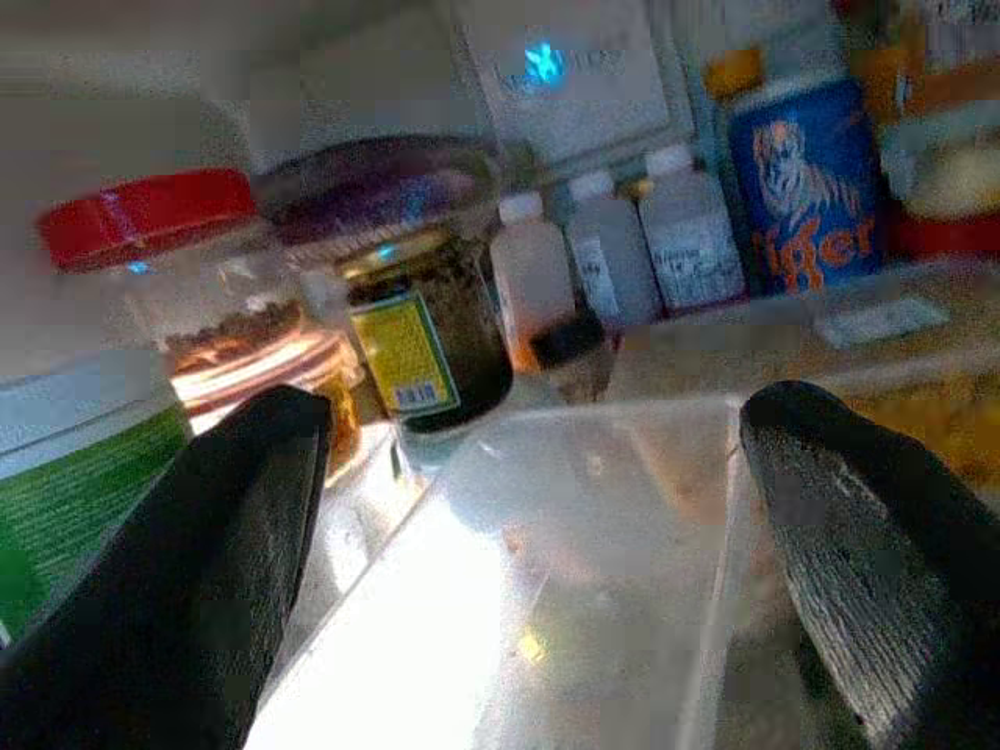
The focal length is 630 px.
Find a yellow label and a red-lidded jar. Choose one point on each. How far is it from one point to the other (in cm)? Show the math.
Yellow label: pixel (421, 338), depth ~ 27.1 cm
Red-lidded jar: pixel (158, 264), depth ~ 27.4 cm
Difference across the image ~ 11.9 cm
Depth difference = 27.4 - 27.1 = 0.3 cm
Straight-line distance = sqrt(difference across the image**2 + depth difference**2) = sqrt(11.9**2 + 0.3**2) = 11.9 cm
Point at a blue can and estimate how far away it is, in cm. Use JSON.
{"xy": [797, 158], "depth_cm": 29.7}
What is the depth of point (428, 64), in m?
0.399
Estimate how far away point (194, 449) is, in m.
0.073
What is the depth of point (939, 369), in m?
0.199
